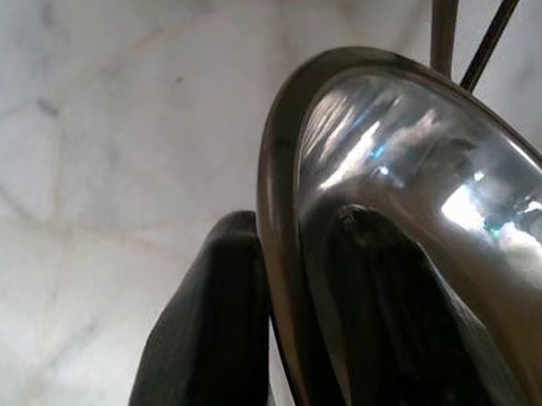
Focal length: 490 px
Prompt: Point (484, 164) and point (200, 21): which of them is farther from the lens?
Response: point (200, 21)

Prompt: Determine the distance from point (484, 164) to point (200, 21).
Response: 59.7 cm

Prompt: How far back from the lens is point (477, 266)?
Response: 19.9 cm

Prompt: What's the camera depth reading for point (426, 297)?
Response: 6.8 cm

